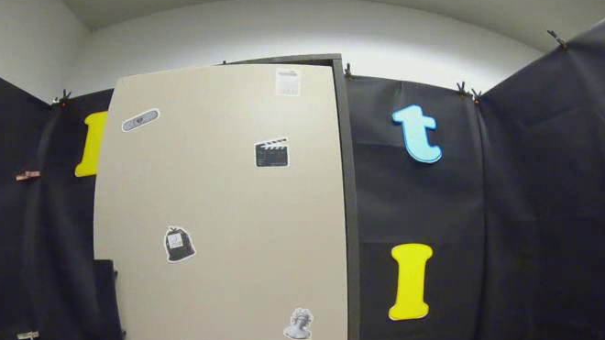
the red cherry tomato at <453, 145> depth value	Not in view.
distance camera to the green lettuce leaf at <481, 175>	Not in view.
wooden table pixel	Not in this picture.
